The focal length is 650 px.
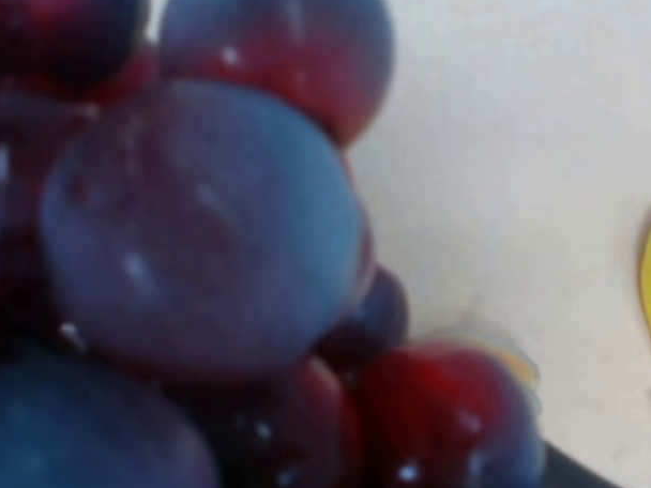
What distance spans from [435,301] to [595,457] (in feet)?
0.27

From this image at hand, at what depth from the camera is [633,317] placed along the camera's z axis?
0.841 ft

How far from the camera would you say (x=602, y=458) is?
9.61 inches

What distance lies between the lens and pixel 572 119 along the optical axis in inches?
10.65

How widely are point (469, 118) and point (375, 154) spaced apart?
0.04m

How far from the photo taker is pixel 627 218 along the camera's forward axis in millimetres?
264

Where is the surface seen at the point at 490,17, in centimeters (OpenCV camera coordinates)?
(6.9, -9.4, 27.6)

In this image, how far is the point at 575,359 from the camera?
9.89 inches

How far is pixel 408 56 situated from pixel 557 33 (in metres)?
0.06

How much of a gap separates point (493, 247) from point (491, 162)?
1.38 inches

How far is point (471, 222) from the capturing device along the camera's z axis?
258 millimetres

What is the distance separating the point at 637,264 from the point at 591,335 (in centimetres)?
3.5

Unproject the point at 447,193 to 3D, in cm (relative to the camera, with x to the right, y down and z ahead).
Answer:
(4.8, -2.0, 25.9)

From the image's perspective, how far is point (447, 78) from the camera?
0.27 meters

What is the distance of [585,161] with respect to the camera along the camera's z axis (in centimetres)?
26.7

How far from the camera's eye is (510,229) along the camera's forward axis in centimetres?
25.9

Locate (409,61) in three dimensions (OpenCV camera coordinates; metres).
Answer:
(0.034, -0.074, 0.270)

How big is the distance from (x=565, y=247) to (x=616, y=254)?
20 mm
